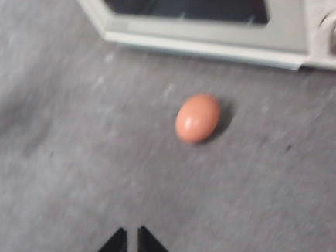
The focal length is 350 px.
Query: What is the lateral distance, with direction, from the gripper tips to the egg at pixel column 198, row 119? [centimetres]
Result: 7.0 centimetres right
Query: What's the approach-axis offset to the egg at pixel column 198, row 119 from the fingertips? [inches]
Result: around 9.8 inches
